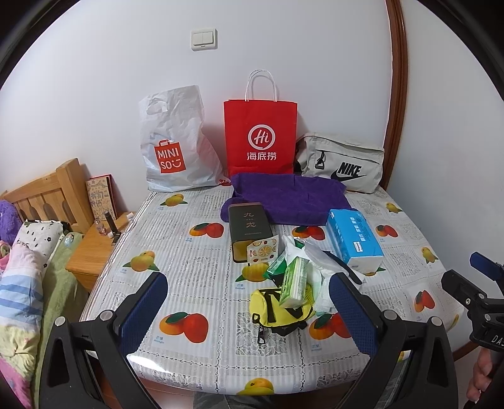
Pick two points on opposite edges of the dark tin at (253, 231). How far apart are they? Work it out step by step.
Actual size ≈ 8.0 cm
Opposite edges: (230, 234), (271, 230)
Size in the image = √((271 − 230)² + (234 − 230)²) = 41 px
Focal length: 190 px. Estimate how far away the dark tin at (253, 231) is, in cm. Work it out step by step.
Distance from the camera = focal length × actual size / size in the image = 190 × 8.0 / 41 = 37.1 cm
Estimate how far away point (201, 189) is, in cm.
61.1
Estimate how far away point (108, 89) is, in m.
0.490
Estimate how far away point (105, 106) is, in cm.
53.0
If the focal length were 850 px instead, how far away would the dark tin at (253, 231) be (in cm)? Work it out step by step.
Distance from the camera = focal length × actual size / size in the image = 850 × 8.0 / 41 = 165.9 cm
